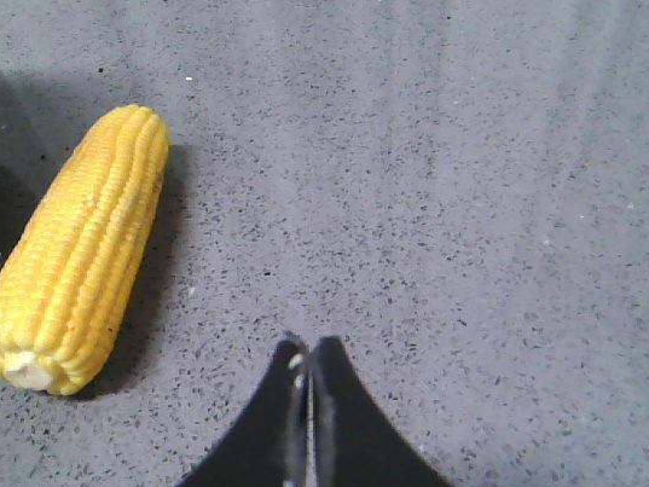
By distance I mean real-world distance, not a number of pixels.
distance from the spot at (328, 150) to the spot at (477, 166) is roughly 0.083 m
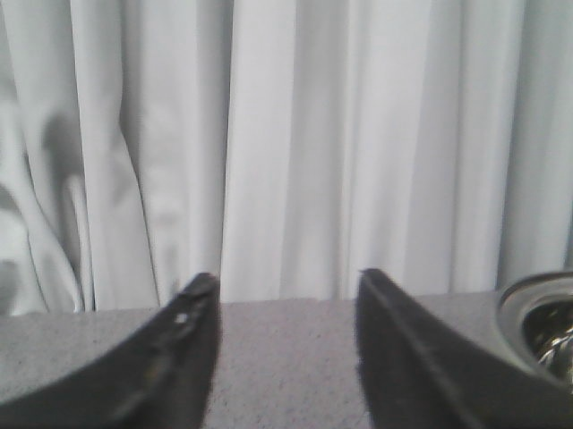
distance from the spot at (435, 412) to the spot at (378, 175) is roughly 0.553 m
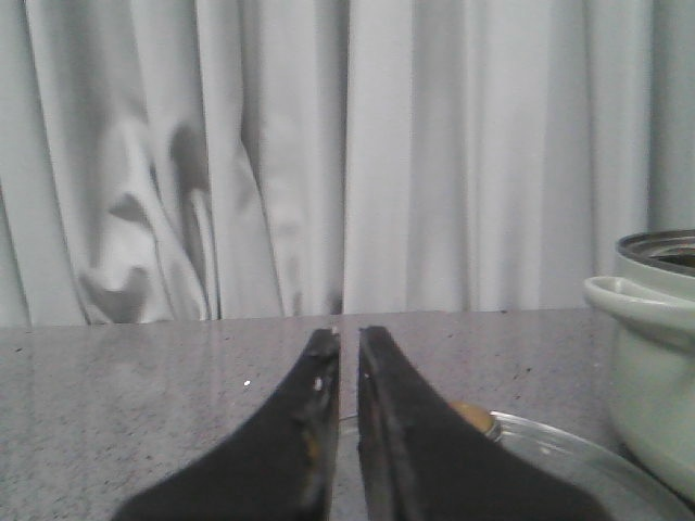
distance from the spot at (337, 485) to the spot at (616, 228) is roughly 0.554 m
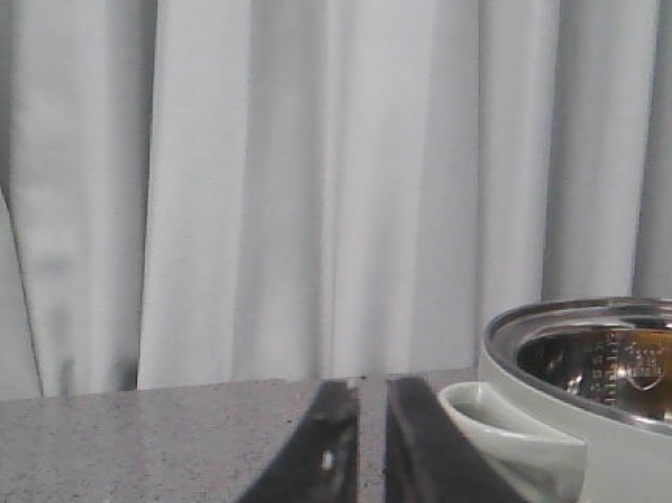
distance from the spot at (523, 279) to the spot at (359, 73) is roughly 0.270 m
